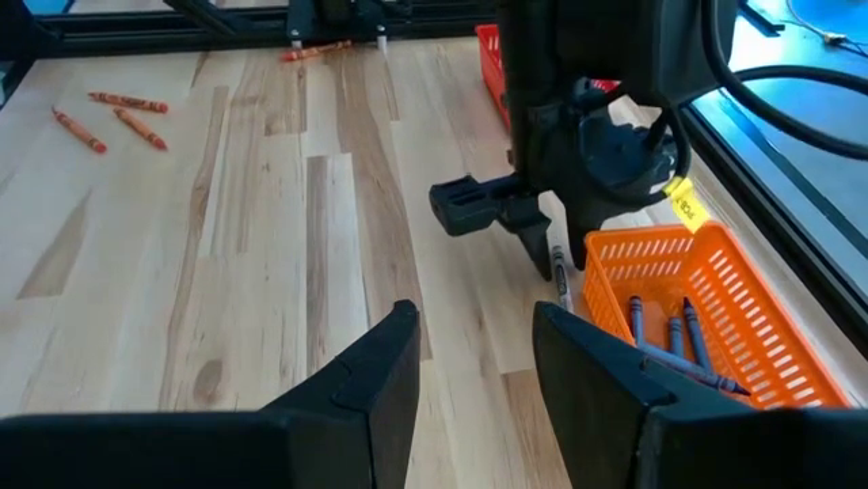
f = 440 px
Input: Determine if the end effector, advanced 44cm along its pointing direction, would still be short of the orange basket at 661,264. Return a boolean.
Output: false
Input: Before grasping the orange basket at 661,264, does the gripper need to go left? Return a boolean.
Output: false
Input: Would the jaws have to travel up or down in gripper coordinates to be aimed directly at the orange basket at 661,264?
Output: down
